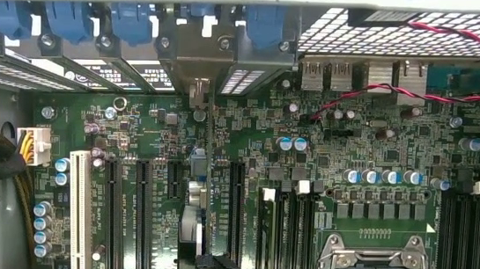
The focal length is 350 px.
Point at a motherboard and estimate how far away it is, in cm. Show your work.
Pixel: (322, 206)
Edges: (36, 192), (442, 211)
Apparent span = √((442 − 36)² + (211 − 192)²) = 406 px
True span ≈ 27.3 cm
Distance from the camera = focal length × true span ÷ apparent span = 350 × 27.3 ÷ 406 = 23.5 cm
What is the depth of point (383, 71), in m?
0.199
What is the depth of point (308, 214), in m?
0.231
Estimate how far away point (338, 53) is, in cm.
18.8
